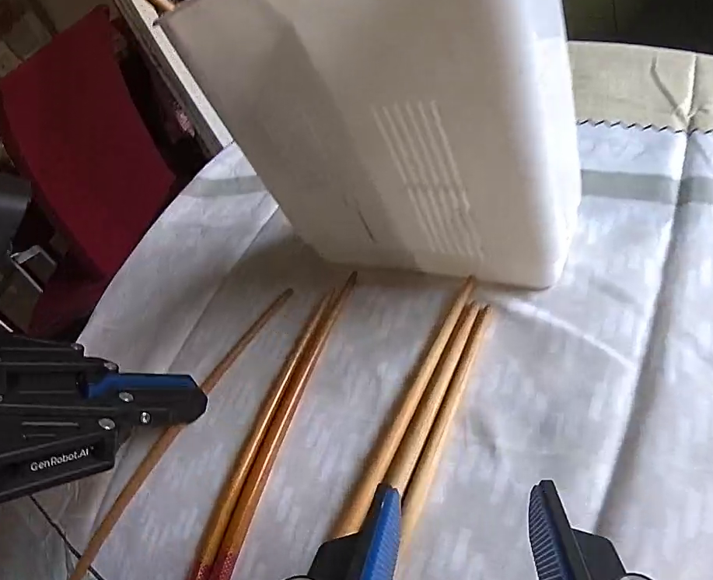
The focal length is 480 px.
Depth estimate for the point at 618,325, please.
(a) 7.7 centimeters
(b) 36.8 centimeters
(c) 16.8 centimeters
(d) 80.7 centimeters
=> c
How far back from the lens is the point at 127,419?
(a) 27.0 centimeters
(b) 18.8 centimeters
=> b
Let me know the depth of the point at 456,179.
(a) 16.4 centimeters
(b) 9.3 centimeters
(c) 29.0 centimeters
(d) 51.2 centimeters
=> a
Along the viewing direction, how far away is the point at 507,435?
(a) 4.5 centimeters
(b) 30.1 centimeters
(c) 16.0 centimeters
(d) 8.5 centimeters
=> c
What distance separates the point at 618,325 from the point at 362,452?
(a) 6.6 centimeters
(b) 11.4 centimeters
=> b
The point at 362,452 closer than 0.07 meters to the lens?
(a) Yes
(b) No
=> b
